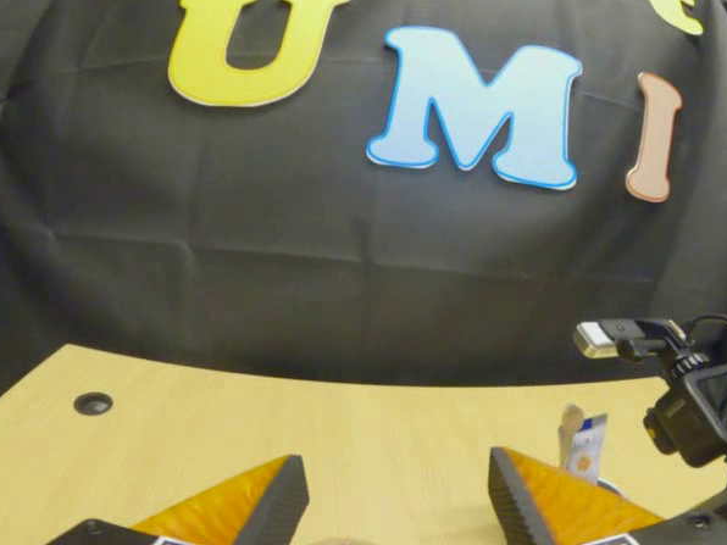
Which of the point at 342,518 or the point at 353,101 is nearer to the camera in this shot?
the point at 342,518

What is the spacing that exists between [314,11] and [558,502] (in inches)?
35.34

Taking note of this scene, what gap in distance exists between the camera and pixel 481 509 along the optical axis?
0.35m

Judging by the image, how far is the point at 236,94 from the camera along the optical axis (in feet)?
2.19

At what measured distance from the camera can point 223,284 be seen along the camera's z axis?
0.74 metres

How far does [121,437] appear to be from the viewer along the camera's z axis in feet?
1.29

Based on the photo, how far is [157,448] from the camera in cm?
39.5

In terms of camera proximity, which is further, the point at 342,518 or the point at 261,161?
the point at 261,161

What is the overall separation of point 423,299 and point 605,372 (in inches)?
22.51

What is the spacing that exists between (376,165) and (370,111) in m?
0.12

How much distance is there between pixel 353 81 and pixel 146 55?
46.5 cm

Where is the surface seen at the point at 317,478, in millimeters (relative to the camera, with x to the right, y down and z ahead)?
(-60, 274, 398)

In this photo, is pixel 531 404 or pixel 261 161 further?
pixel 261 161

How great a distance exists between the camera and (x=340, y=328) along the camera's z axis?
77.7 centimetres

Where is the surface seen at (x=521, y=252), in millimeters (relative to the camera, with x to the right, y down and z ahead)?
(329, -48, 768)

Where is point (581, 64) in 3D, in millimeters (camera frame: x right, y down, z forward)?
(478, -549, 665)

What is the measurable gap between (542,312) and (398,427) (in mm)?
471

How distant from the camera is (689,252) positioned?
2.570ft

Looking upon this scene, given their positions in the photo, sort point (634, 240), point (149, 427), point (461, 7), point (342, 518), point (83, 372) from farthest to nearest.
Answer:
point (634, 240) > point (461, 7) > point (83, 372) > point (149, 427) > point (342, 518)

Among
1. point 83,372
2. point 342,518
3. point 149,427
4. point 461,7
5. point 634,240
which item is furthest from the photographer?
point 634,240

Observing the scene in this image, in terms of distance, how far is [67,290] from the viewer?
0.71m

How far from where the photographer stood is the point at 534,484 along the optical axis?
10.0 cm

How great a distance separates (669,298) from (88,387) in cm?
130.5
